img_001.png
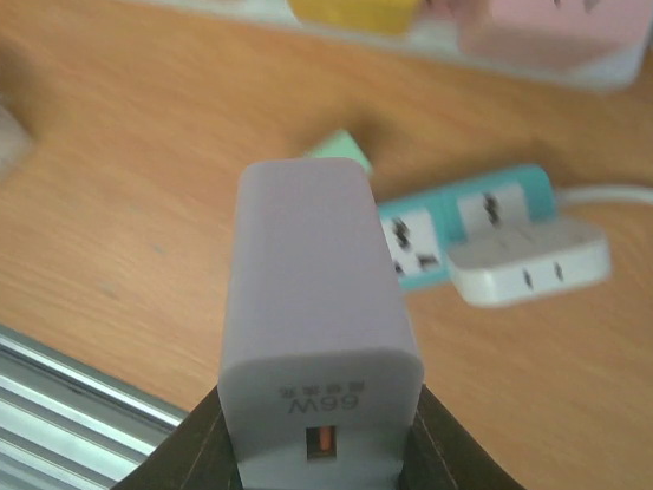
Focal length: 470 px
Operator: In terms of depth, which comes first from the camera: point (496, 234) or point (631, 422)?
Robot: point (496, 234)
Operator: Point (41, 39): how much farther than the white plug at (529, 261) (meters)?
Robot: 0.081
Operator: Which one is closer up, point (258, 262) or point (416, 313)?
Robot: point (258, 262)
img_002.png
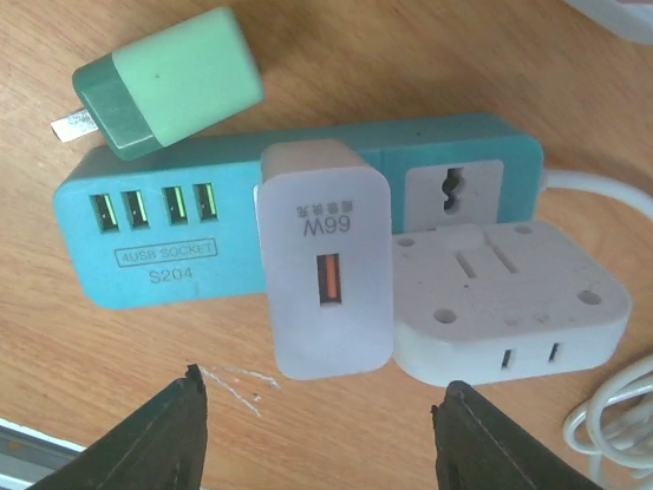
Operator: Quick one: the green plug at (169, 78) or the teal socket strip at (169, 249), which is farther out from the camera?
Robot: teal socket strip
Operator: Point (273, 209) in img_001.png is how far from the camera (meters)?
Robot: 0.085
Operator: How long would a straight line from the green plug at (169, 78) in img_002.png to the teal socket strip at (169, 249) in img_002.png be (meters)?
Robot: 0.057
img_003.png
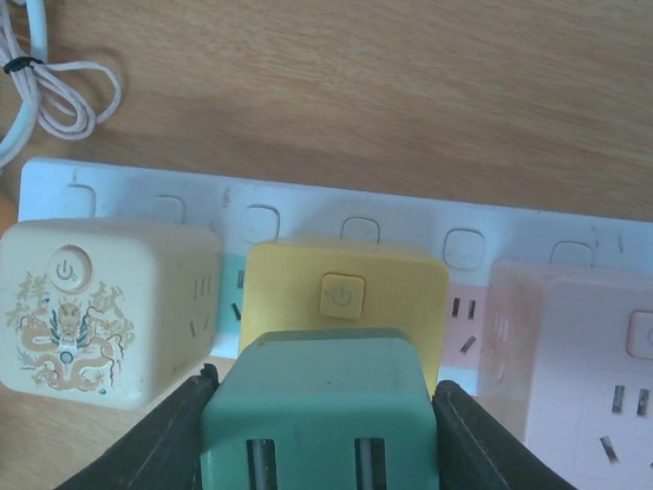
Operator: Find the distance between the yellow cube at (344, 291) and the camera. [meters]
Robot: 0.132
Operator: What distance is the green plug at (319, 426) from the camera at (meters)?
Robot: 0.075
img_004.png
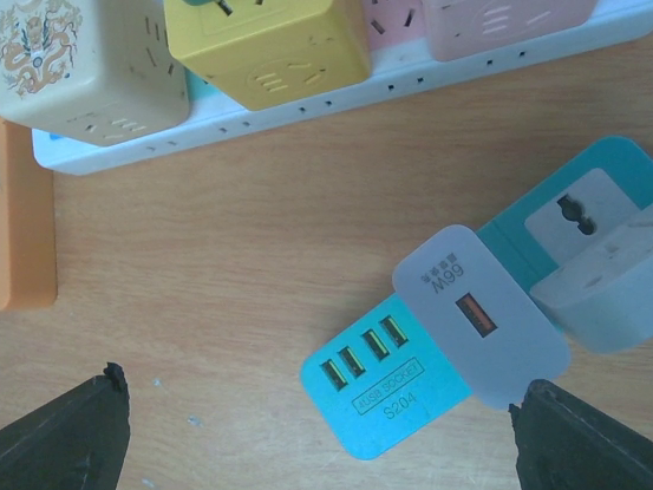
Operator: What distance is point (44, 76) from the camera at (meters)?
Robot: 0.167
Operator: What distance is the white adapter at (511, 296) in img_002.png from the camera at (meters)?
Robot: 0.126
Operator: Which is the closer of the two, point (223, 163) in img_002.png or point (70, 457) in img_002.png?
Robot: point (223, 163) in img_002.png
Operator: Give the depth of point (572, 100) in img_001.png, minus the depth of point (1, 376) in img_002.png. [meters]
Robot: 0.058
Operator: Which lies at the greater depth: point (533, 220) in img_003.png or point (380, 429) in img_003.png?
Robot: point (533, 220) in img_003.png
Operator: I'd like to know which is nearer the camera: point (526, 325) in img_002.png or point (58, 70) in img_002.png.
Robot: point (526, 325) in img_002.png
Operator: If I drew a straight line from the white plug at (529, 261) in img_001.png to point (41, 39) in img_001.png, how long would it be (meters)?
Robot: 0.297
